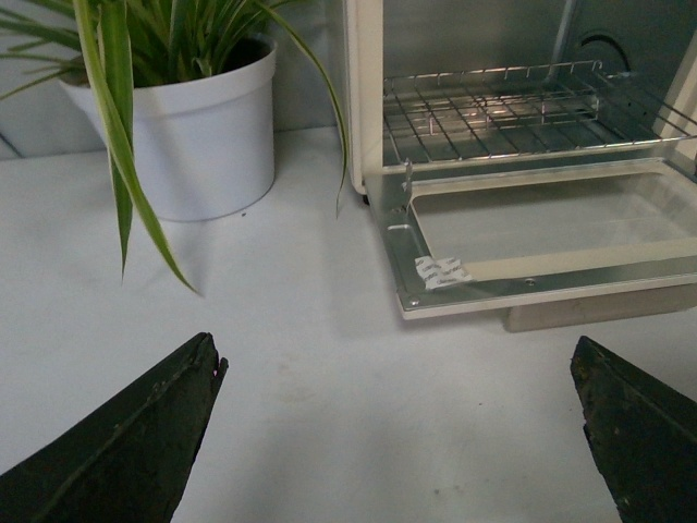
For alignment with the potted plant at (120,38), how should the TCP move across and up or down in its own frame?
Shift 15.3 cm left and 5.9 cm up.

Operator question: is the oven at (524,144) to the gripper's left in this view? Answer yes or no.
no

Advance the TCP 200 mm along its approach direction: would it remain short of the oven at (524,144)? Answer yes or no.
yes

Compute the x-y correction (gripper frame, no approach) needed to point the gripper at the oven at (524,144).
The gripper should go 15.4 cm right and 3.1 cm down.

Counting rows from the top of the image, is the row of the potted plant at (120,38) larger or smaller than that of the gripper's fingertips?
The row number is smaller for the potted plant at (120,38).

